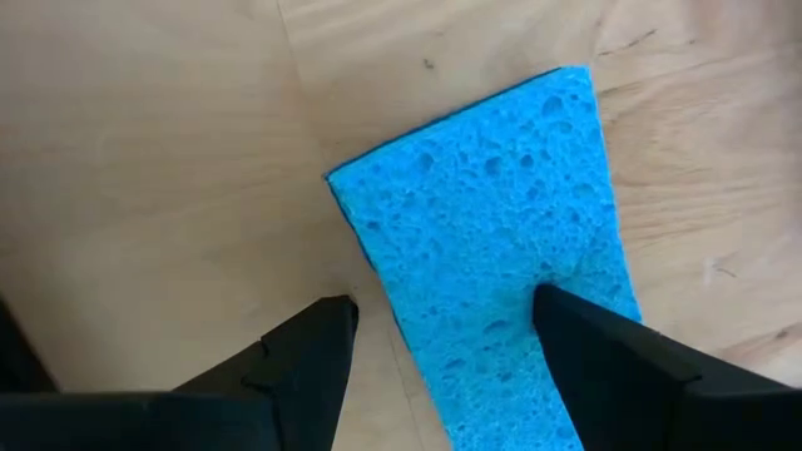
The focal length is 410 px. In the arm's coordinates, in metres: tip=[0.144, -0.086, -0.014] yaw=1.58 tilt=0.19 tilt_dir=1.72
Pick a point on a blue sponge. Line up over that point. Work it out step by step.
Blue sponge: at (494, 238)
Going straight down, the gripper lands at: (441, 300)
Error right in the image: about 0.011 m
Error up in the image: about 0.020 m
Image right, in the arm's axes = (cos(yaw), sin(yaw)) = (cos(1.58), sin(1.58)) = (-0.009, 1.000)
Image up, in the arm's axes = (-sin(yaw), cos(yaw)) = (-1.000, -0.009)
Move = error right * image right + error up * image up = 0.011 * (-0.009, 1.000) + 0.020 * (-1.000, -0.009) = (-0.020, 0.011) m
Target = tip + move = (0.144, -0.086) + (-0.020, 0.011) = (0.124, -0.075) m
Distance to move = sqrt((-0.020)^2 + 0.011^2) = 0.023 m
Lined up already (within 0.02 m)? 0.023 >= 0.02, so no
